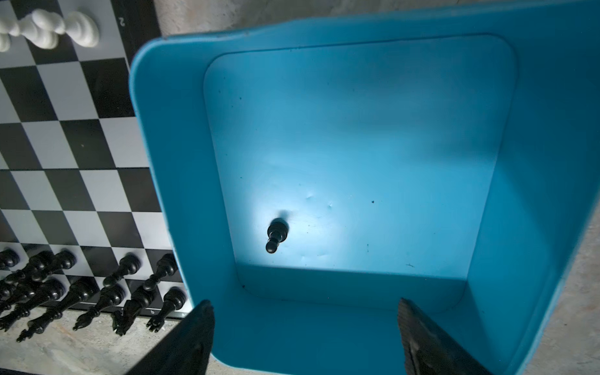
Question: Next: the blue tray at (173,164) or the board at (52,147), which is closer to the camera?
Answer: the blue tray

